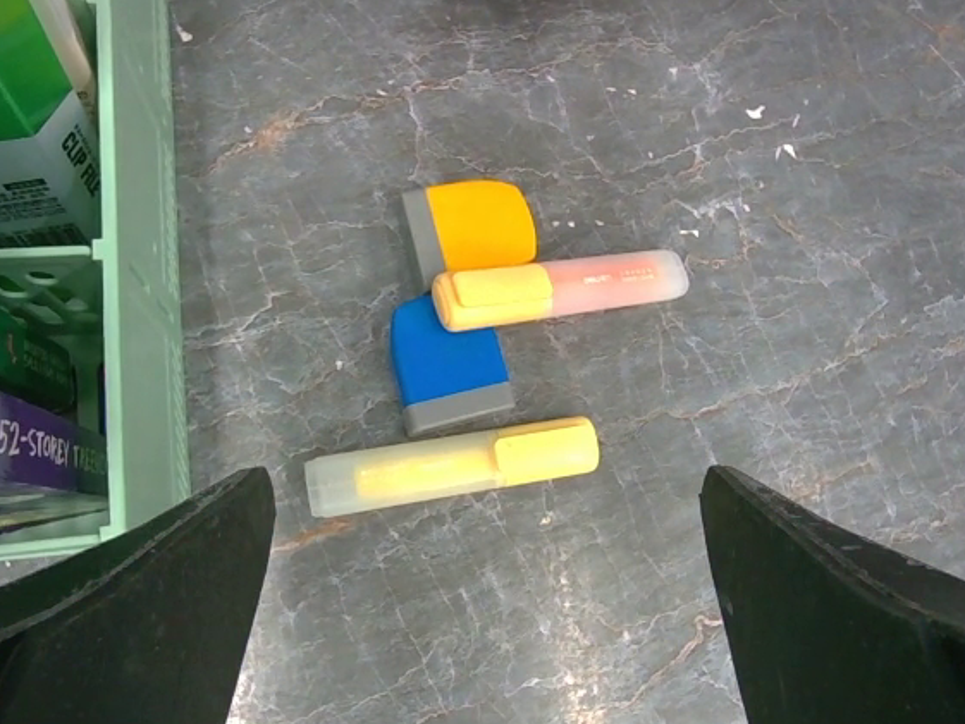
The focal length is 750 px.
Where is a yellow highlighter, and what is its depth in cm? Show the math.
Pixel: (453, 466)
Opposite edges: (307, 490), (597, 441)
Apparent size = √((597 - 307)² + (490 - 441)²) = 294 px
Real size ≈ 11.6 cm
Depth = focal length × real size / apparent size = 750 × 11.6 / 294 = 29.6 cm
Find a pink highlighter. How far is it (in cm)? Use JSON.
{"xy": [563, 289], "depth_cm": 29.9}
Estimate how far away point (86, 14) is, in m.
0.22
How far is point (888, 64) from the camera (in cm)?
39.2
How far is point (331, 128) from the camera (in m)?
0.32
